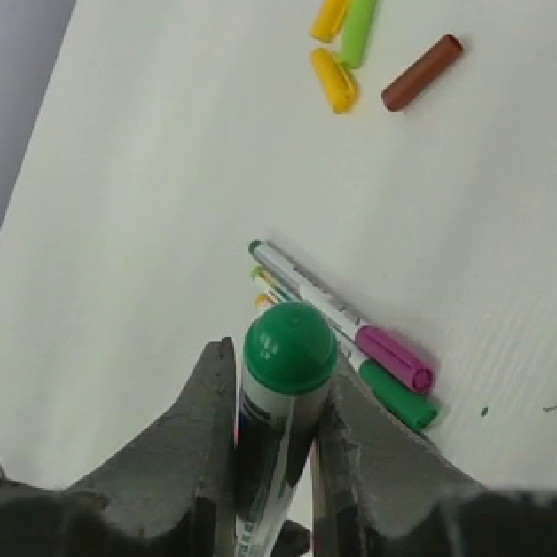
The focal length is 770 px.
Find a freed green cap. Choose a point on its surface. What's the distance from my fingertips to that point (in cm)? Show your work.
Where the fingertips would meet: at (280, 357), depth ≈ 15.0 cm
Freed green cap: at (290, 348), depth ≈ 10.4 cm
Forward = object depth - fingertip depth = 10.4 - 15.0 = -4.6 cm
Right of the fingertips ≈ 0.2 cm
Down from the fingertips ≈ -0.6 cm
Distance = √(forward² + right² + down²) = √((-4.6)² + 0.2² + (-0.6)²) = 4.6 cm
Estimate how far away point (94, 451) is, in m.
0.520
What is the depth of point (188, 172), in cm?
49.0
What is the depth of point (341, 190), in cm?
37.5
